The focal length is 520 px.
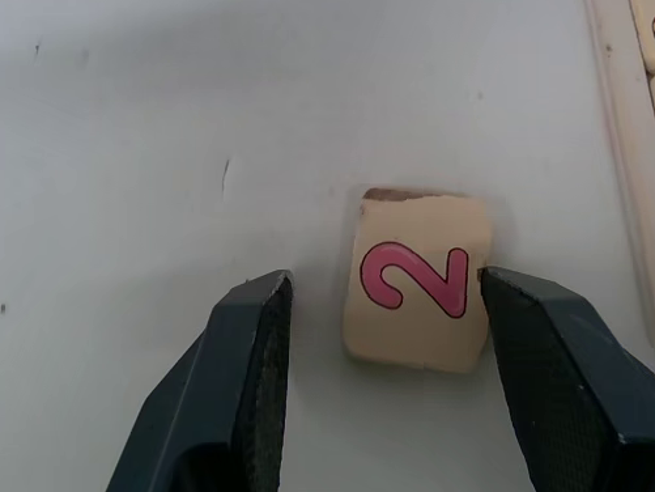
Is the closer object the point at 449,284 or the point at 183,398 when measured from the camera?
the point at 183,398

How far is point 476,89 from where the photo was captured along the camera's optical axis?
11.7 centimetres

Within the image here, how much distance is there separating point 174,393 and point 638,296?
92mm

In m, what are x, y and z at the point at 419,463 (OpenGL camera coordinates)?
(0.017, -0.040, -0.094)

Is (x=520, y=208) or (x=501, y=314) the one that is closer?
(x=501, y=314)

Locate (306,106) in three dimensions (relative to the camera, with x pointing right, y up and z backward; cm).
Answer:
(-0.5, 3.2, -11.7)

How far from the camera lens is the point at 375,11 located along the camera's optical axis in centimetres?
12.3

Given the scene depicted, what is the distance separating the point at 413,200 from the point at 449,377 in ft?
0.12

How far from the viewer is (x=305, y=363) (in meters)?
0.10

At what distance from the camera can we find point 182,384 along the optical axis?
0.07m

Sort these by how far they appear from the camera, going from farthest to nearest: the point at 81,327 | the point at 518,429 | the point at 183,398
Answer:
the point at 81,327, the point at 518,429, the point at 183,398

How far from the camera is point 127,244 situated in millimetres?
108

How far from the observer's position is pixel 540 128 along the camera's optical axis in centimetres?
11.4

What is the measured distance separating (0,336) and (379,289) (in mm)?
76

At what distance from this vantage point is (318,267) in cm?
10.7

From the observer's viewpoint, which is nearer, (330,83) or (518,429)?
(518,429)

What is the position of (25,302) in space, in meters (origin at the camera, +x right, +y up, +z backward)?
(-0.061, -0.011, -0.105)

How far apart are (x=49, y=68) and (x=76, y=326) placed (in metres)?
0.06

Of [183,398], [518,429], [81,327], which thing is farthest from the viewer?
[81,327]

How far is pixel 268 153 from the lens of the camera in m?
0.11

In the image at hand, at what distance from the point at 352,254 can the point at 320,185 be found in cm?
1.7

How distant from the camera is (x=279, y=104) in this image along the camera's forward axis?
0.384 ft

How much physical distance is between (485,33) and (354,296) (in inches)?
2.83
